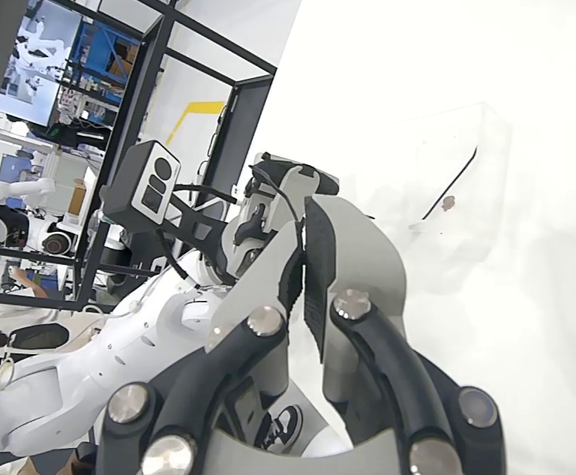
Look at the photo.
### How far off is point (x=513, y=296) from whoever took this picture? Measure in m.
The camera is 0.249 m from point (x=513, y=296).

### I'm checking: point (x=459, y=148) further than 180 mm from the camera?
Yep

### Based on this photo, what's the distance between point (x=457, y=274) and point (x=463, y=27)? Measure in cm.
Best guess: 24.1 cm.

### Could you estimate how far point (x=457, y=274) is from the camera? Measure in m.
About 0.286 m from the camera.

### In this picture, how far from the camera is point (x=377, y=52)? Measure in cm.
Depth: 41.3 cm.

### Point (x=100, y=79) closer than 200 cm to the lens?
Nope

